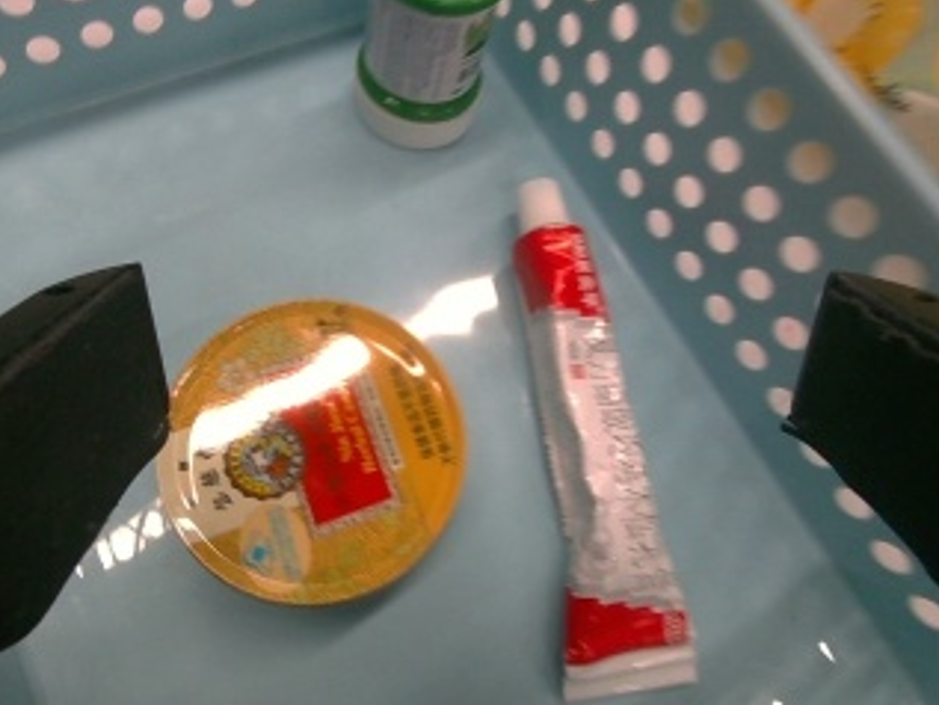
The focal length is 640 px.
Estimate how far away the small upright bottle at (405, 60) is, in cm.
18.6
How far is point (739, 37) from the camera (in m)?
0.141
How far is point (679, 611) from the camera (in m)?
0.154
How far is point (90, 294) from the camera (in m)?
0.073
